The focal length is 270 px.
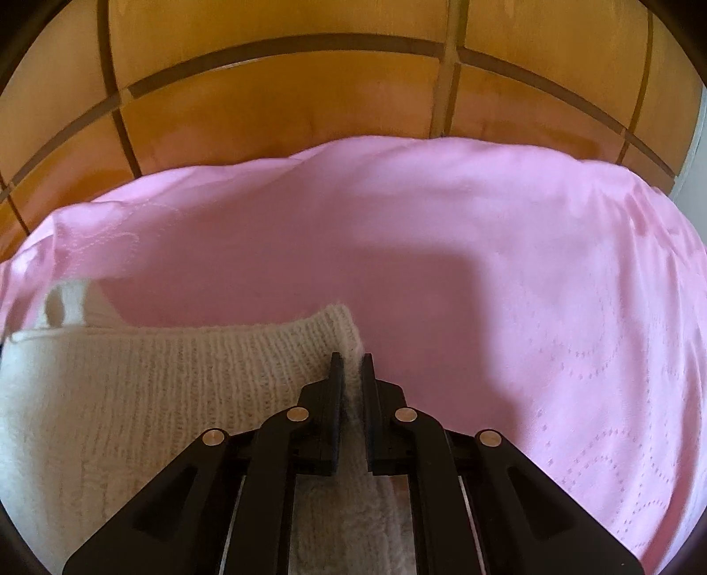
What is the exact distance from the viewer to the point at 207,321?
0.471 ft

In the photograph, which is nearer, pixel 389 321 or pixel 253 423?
pixel 253 423

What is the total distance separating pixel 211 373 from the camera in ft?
0.368

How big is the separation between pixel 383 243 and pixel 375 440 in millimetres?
130

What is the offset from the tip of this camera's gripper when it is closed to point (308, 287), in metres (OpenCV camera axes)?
(-0.027, -0.040, 0.027)

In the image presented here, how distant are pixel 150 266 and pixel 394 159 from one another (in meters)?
0.230

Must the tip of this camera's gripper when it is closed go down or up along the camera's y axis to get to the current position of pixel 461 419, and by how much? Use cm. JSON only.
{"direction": "down", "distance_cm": 2.4}

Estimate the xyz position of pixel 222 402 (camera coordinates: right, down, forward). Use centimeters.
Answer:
(-5.8, 4.8, 10.4)

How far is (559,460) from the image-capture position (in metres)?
0.093

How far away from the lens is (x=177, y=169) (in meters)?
0.253

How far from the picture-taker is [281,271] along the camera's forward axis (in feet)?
0.536

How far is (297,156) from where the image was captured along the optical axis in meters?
0.256

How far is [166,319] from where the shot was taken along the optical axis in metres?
0.145

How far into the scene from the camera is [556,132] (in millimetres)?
252

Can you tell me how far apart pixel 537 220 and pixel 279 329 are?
0.227m

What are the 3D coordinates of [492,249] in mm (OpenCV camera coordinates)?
(98, -31, 173)

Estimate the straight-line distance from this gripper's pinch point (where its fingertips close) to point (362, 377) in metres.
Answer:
0.031

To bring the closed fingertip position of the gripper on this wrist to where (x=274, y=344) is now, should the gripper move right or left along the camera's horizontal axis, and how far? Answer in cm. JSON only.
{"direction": "left", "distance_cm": 3.9}

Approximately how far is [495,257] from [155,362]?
8.56 inches

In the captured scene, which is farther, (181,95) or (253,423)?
(181,95)

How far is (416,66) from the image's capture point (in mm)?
201

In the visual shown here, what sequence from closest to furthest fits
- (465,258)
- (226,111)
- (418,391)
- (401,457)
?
1. (401,457)
2. (418,391)
3. (465,258)
4. (226,111)

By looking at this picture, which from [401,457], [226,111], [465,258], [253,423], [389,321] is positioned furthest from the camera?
[226,111]

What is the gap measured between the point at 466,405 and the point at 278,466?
9.7cm

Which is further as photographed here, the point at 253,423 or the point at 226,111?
the point at 226,111

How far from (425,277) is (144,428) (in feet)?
0.572

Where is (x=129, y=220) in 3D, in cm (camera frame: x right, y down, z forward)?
(-24.4, -7.9, 21.6)
